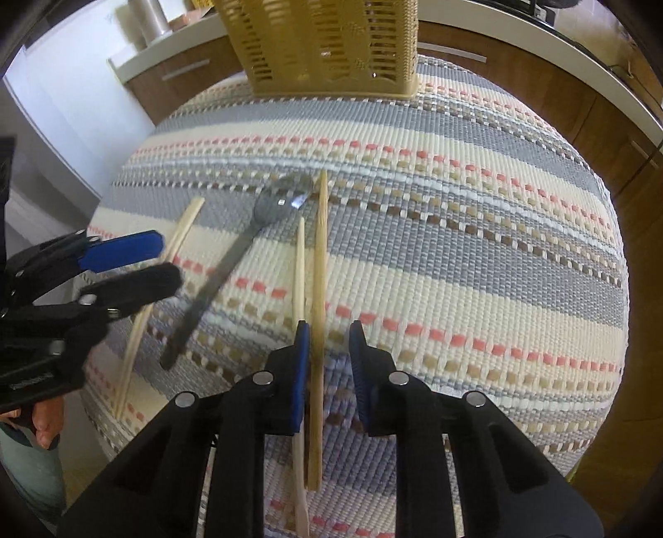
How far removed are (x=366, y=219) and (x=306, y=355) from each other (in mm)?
94

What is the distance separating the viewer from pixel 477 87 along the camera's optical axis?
0.664ft

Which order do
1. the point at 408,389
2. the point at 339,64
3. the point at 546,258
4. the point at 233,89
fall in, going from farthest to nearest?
1. the point at 233,89
2. the point at 339,64
3. the point at 546,258
4. the point at 408,389

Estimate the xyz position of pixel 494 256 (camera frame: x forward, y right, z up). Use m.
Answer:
(0.135, 0.101, 0.008)

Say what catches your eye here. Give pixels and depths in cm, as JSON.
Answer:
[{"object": "spoon", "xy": [232, 261], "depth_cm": 16.0}, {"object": "darker chopstick", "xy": [318, 269], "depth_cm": 14.7}, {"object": "paler chopstick", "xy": [298, 265], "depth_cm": 14.9}]

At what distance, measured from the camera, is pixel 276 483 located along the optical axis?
104mm

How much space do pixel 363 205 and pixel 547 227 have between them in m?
0.140

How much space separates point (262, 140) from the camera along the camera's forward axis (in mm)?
203

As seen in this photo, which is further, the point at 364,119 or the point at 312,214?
the point at 364,119

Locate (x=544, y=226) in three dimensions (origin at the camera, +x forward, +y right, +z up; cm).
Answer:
(13.5, 15.5, 3.1)

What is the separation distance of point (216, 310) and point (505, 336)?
175 millimetres

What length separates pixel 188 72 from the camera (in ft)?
1.128

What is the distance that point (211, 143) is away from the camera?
8.53 inches

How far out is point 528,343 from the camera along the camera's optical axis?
112 mm

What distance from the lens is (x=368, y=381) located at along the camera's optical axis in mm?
77

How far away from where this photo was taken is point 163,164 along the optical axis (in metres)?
0.224

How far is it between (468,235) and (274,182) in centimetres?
14.0

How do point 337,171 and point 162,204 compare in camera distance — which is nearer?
point 337,171
